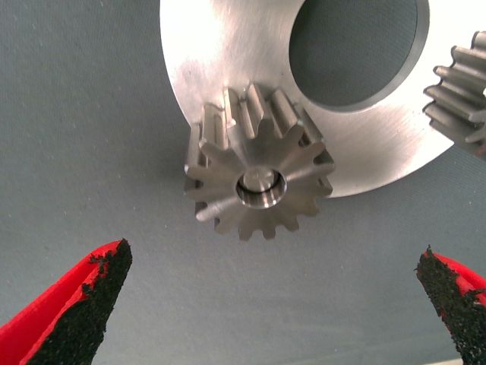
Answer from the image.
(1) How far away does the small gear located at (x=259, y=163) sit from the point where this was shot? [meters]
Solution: Maybe 0.091 m.
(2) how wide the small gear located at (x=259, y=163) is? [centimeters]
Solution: Around 4.6 cm, I'd say.
